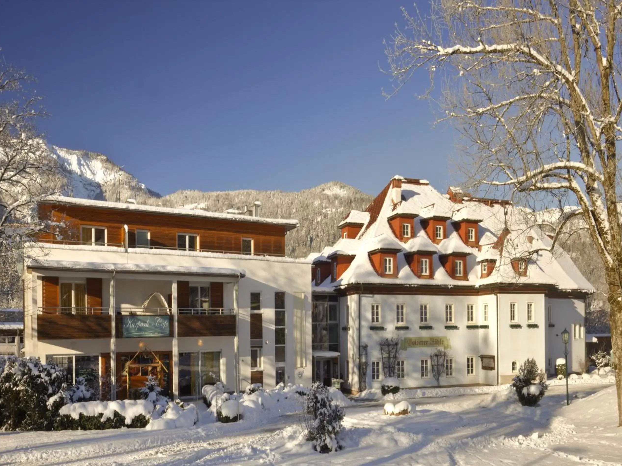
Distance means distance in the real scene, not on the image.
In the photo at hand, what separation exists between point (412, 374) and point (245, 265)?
11.9 m

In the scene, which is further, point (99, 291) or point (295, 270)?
point (295, 270)

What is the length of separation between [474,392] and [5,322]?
104 ft

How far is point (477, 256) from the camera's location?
123 feet

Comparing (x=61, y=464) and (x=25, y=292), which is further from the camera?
(x=25, y=292)

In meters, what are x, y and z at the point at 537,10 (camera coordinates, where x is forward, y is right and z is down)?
(13.46, 5.03, -4.95)

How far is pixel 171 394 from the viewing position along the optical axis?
2668 centimetres

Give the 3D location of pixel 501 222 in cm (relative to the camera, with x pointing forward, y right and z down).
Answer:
(1592, 501, -28)

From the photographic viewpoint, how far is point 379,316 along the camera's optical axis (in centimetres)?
3385

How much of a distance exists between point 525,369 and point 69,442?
19.4 meters

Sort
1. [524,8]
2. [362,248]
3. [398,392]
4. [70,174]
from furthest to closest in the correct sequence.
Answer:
[362,248], [398,392], [70,174], [524,8]

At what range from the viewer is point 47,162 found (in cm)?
1702

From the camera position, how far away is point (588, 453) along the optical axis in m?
13.2

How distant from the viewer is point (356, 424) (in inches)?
691

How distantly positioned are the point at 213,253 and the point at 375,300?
999cm

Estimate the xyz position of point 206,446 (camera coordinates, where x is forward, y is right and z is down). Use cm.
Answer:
(1539, -267, 547)

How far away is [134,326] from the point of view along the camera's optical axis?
25.0 meters

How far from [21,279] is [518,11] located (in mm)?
24747

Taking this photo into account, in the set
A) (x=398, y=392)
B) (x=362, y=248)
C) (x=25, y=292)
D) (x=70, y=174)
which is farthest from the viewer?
(x=362, y=248)

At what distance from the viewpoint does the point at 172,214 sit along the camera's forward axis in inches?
1139

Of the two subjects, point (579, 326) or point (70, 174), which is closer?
point (70, 174)

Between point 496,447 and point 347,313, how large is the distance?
64.3 feet

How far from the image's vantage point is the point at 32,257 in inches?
688
